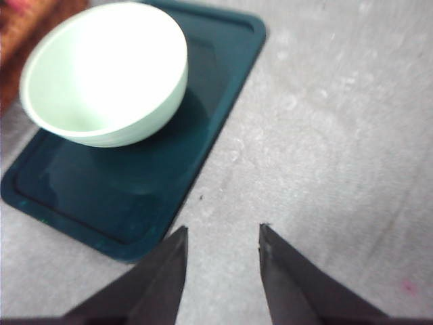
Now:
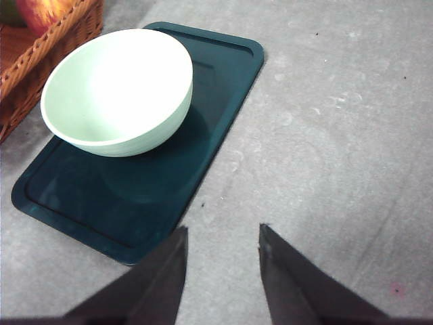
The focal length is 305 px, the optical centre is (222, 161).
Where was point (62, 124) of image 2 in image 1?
[47, 113]
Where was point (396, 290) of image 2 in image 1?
[408, 288]
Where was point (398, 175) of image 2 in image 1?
[411, 163]
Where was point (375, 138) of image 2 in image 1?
[387, 122]
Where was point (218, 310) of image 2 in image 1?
[218, 309]
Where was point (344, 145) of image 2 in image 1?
[352, 130]
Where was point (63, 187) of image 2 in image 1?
[54, 180]
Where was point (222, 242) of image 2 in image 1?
[222, 237]
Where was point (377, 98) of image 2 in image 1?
[389, 78]
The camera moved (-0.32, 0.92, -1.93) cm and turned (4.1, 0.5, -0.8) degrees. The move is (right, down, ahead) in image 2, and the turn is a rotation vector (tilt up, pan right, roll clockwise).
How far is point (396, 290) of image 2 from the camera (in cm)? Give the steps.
Match in image 1: (408, 288)
Lens distortion: small
With the camera's turn undone = (408, 288) rotated by (-4.1, -0.5, 0.8) degrees = (409, 316)
Disparity in y = 316 − 290 = 26 px
Pixels from centre = 316 − 161 = 155 px
Depth = (focal length × move down − pixels from centre × move ahead) ÷ disparity = (305 × 0.92 − 155 × (-1.93)) ÷ 26 = (280.6 − (-299.15)) ÷ 26 = 579.75 ÷ 26 = 22.3 cm
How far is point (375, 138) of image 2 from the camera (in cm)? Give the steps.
Match in image 1: (387, 122)
Lens distortion: small
With the camera's turn undone = (387, 122) rotated by (-4.1, -0.5, 0.8) degrees = (383, 146)
Disparity in x = 383 − 375 = 8 px, too small to triangulate
Depth by eye ≈ 27.9 cm
